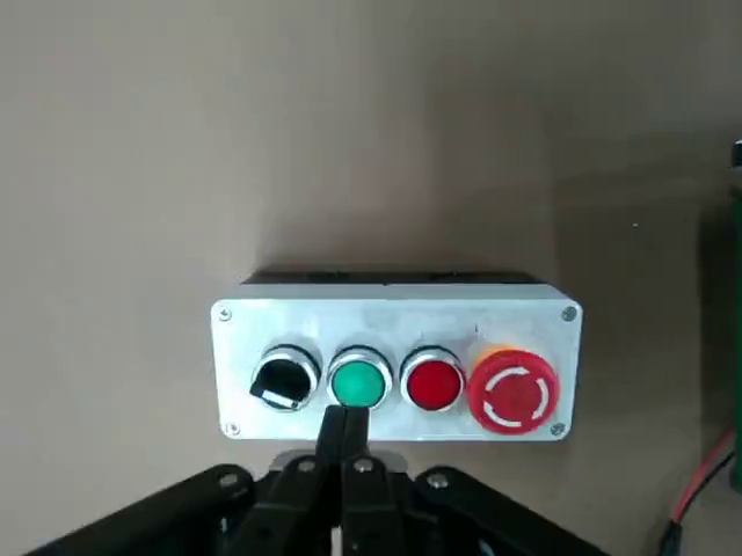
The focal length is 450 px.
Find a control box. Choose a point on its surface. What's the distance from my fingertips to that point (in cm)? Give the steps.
Where the fingertips would meet: at (349, 430), depth ≈ 15.6 cm
Control box: at (449, 356), depth ≈ 20.0 cm
Forward = object depth - fingertip depth = 20.0 - 15.6 = 4.4 cm
Right of the fingertips ≈ 4.2 cm
Down from the fingertips ≈ -1.9 cm
Distance = sqrt(forward^2 + right^2 + down^2) = sqrt(4.4^2 + 4.2^2 + (-1.9)^2) = 6.4 cm
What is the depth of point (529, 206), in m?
0.258
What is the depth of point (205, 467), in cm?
29.7
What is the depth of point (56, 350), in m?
0.280
